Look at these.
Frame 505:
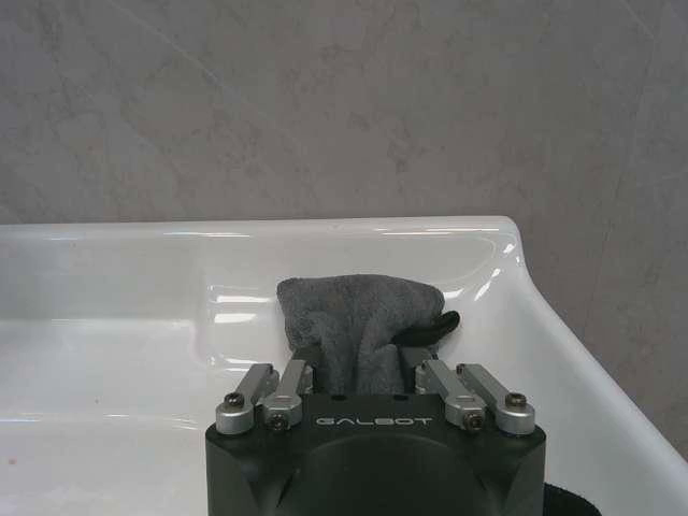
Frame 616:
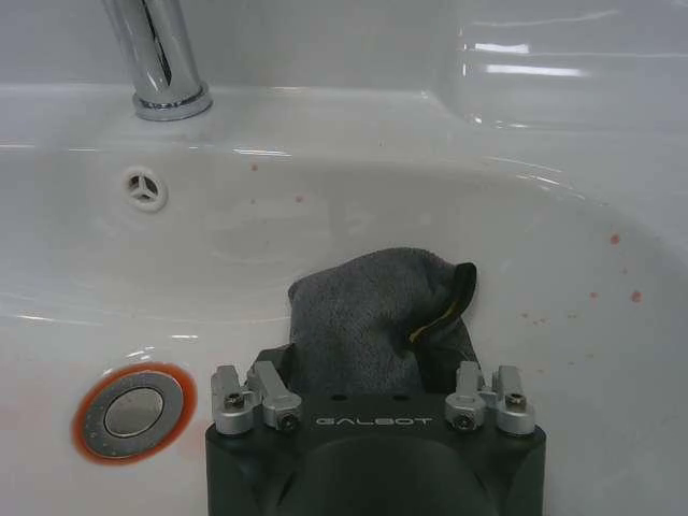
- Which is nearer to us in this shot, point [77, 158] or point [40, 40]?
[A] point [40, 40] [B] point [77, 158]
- B
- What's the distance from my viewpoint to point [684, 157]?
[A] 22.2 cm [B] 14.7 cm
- A
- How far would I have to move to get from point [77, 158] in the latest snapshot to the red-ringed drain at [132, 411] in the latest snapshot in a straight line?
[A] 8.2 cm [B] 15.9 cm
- B
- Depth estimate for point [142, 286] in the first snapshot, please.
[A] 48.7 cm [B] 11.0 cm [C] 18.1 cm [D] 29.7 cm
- D
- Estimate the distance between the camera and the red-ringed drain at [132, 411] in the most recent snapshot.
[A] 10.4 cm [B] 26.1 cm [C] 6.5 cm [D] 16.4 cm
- B
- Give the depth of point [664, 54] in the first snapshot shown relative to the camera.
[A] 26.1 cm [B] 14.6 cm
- A
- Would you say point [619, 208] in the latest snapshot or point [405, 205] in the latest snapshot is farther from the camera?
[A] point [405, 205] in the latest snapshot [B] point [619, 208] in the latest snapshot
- A
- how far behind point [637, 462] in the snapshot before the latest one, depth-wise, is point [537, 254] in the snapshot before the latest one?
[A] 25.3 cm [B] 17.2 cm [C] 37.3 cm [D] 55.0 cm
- B
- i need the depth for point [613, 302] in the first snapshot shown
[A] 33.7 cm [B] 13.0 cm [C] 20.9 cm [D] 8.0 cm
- A
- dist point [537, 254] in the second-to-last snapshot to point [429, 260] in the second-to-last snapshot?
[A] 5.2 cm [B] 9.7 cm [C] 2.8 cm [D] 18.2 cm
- B
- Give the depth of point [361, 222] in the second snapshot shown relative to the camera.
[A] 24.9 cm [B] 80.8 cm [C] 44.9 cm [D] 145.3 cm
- A
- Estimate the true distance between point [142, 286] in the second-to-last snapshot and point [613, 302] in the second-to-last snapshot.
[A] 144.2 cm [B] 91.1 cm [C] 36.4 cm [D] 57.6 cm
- C
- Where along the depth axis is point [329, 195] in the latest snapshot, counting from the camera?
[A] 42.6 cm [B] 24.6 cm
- B
